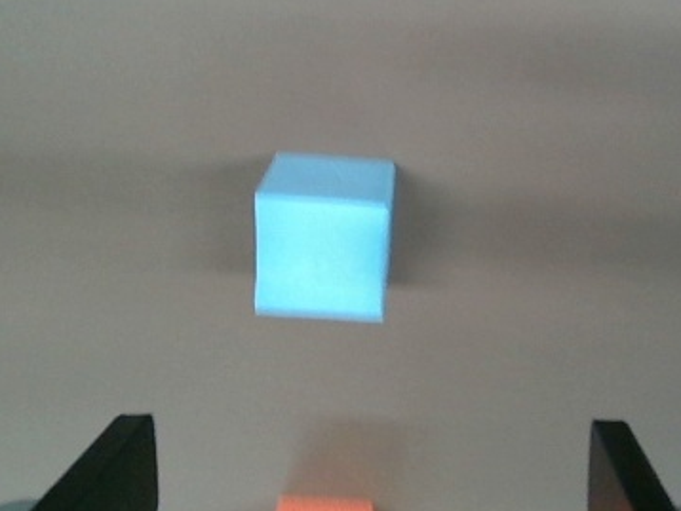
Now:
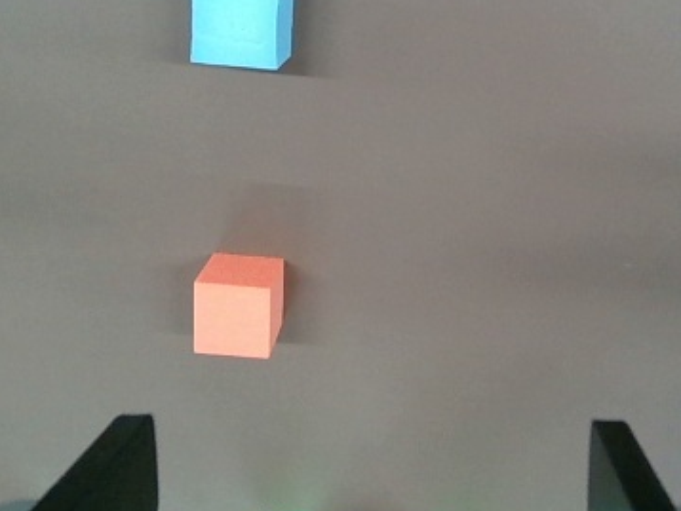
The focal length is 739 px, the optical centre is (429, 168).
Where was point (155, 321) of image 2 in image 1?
out of view
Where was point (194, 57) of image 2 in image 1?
[260, 306]
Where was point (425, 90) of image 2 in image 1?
[571, 301]
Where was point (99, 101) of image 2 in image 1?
[120, 321]
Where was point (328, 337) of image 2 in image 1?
out of view
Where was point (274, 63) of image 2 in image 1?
[378, 313]
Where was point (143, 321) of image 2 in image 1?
out of view
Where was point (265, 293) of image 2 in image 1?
out of view
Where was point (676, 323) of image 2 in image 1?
out of view
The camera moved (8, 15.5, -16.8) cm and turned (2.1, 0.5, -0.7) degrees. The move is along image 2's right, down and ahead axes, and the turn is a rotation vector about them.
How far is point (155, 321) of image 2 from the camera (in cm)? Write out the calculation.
Match in image 1: out of view, so can't triangulate
Estimated depth ≈ 64.3 cm
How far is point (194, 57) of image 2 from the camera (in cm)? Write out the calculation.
Match in image 1: (260, 306)
Lens distortion: small
Corrected for the turn = (260, 306) rotated by (-2.1, -0.5, 0.7) degrees = (250, 332)
Disparity in y = 332 - 57 = 275 px
Pixels from centre = 332 - 168 = 164 px
Depth = (focal length × move down - pixels from centre × move ahead) / disparity = (739 × 15.5 - 164 × (-16.8)) / 275 = (11454.5 - (-2755.2)) / 275 = 14209.7 / 275 = 51.7 cm
